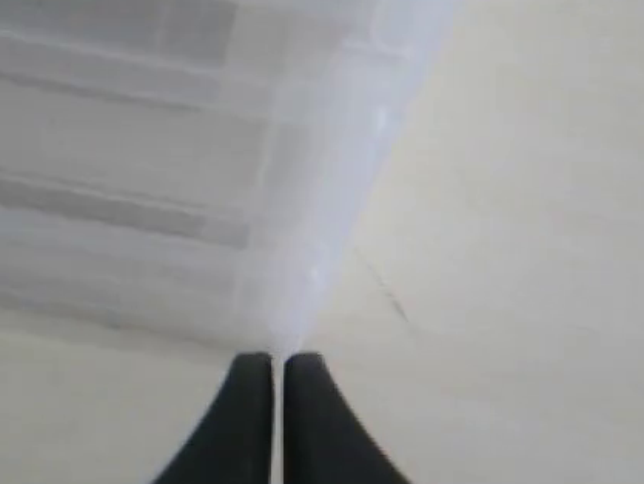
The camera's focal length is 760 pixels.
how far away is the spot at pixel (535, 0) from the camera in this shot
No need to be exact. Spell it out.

forty centimetres

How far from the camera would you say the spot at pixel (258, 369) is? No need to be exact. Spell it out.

eleven centimetres

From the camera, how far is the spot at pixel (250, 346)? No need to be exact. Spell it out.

twenty-eight centimetres

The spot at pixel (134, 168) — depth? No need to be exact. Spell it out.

thirty-one centimetres

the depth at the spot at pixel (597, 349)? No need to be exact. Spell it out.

thirty centimetres

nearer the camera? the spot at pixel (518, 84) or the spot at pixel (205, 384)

the spot at pixel (205, 384)

